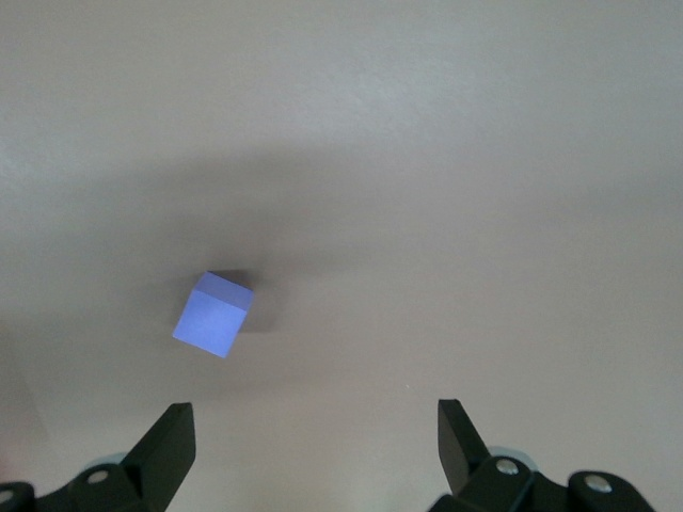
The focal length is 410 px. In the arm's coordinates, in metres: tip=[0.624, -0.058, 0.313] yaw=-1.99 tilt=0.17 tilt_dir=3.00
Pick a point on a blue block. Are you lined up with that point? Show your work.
Blue block: pixel (215, 314)
Going straight down, the gripper lands at: (318, 233)
Error right in the image ≈ -0.109 m
Error up in the image ≈ -0.070 m
Image right, in the arm's axes = (cos(yaw), sin(yaw)) = (cos(-1.99), sin(-1.99)) = (-0.407, -0.913)
Image up, in the arm's axes = (-sin(yaw), cos(yaw)) = (0.913, -0.407)
Move = error right × image right + error up × image up = -0.109 × (-0.407, -0.913) + (-0.070) × (0.913, -0.407) = (-0.020, 0.128) m
New position = tip + move = (0.624, -0.058) + (-0.020, 0.128) = (0.604, 0.070) m
Length of the move = √((-0.020)² + 0.128²) = 0.130 m
Lined up (within 0.02 m)? 0.130 ≥ 0.02, so no
